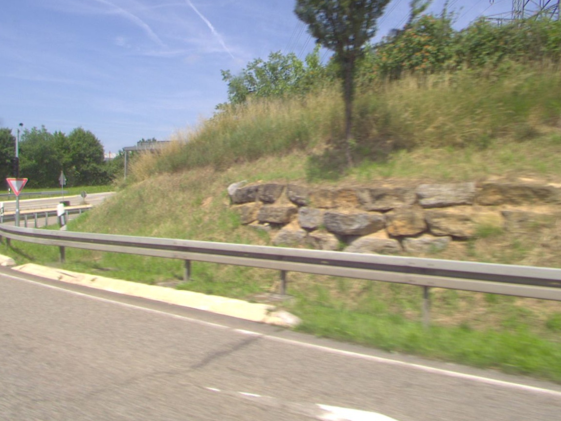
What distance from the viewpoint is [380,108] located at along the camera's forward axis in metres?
11.8

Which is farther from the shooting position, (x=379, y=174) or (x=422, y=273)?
(x=379, y=174)

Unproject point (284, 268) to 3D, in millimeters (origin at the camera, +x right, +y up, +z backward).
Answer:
(58, -762, -6570)

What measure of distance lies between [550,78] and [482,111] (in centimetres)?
131

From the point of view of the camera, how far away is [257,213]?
1043 centimetres

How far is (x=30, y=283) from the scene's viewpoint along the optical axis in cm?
872

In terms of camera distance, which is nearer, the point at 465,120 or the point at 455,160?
the point at 455,160

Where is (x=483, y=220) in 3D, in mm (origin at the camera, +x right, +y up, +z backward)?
(3129, -150, -7291)

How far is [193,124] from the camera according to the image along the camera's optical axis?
18.3m

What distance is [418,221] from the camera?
7619 mm

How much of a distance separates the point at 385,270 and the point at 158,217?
30.6 ft

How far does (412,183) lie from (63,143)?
74638mm

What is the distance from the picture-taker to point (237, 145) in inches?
573

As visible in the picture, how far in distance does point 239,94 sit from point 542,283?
2104 centimetres

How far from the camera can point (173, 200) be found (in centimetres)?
1425

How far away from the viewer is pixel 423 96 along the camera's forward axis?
35.0 ft

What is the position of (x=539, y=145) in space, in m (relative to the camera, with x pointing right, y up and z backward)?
(4.60, 1.12, -8.37)

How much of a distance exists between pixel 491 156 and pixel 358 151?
305 centimetres

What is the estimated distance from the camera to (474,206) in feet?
24.6

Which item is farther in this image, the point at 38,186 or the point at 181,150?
the point at 38,186

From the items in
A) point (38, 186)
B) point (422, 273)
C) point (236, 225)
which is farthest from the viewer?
point (38, 186)

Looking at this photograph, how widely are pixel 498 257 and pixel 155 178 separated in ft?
42.6

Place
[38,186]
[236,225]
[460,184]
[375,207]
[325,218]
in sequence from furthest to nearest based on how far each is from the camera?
1. [38,186]
2. [236,225]
3. [325,218]
4. [375,207]
5. [460,184]
